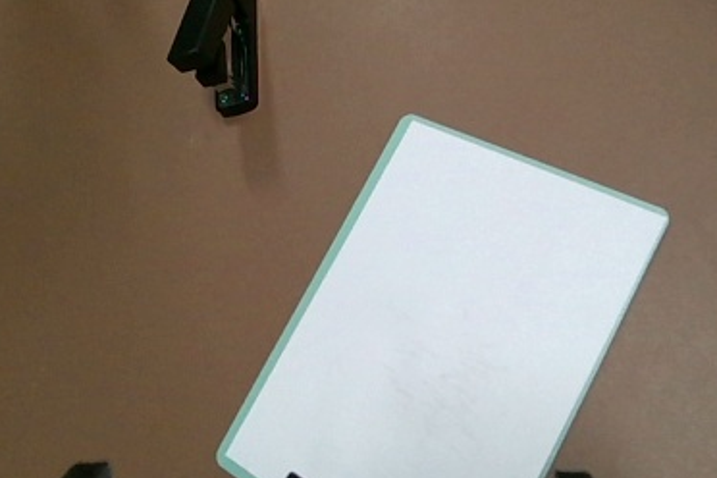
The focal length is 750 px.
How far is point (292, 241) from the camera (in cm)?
60.4
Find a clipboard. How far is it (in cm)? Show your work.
Position in the image: (403, 423)
Opposite edges: (302, 296), (567, 427)
Apparent size = √((567 - 302)² + (427 - 296)²) = 296 px
Actual size ≈ 21.9 cm
Distance = focal length · actual size / apparent size = 750 · 21.9 / 296 = 55.5 cm
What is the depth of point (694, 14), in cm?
54.9
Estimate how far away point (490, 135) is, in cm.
57.4
